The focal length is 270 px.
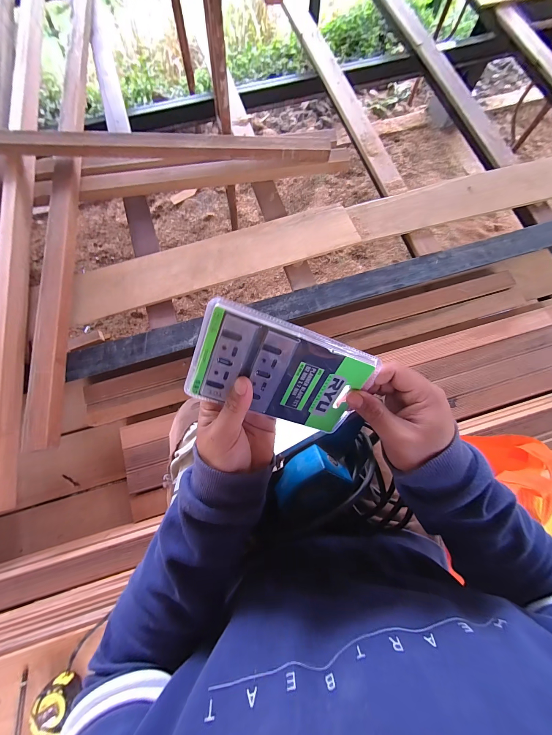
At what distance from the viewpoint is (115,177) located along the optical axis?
1.092m

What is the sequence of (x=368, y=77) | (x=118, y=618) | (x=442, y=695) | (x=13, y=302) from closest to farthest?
(x=442, y=695) → (x=118, y=618) → (x=13, y=302) → (x=368, y=77)

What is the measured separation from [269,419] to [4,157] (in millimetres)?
1473

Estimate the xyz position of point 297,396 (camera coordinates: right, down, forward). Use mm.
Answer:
(21, 28, 263)

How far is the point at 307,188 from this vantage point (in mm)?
2281

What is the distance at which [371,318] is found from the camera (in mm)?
966

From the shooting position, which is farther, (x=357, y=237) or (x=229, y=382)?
(x=357, y=237)

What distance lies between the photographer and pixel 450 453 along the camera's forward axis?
0.232 metres

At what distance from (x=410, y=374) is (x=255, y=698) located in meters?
0.267

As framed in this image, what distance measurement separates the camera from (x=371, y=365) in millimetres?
244

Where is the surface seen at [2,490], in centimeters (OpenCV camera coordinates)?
(-71.1, 31.9, 70.8)

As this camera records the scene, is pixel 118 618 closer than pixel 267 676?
No

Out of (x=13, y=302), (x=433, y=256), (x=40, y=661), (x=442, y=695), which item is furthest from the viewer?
(x=433, y=256)

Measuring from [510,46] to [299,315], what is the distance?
2091mm

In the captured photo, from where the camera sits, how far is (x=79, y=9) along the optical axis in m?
1.330

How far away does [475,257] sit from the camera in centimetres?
102.4

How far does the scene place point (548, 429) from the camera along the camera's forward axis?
764 millimetres

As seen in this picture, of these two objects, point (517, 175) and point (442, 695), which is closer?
point (442, 695)

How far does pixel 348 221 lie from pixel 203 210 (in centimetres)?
163.7

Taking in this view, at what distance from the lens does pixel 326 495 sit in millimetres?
286

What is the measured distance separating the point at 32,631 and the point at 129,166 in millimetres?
1457

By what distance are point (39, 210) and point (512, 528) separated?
1509 mm

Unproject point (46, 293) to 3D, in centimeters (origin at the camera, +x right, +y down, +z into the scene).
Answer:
(-69.7, -22.6, 82.6)
